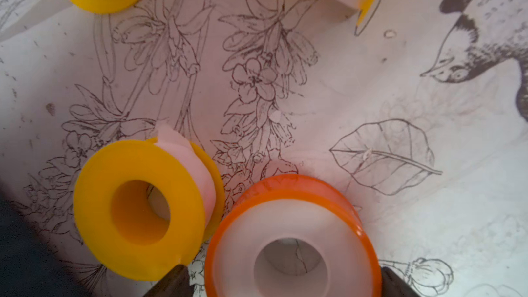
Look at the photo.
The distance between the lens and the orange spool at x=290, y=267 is 11 cm.
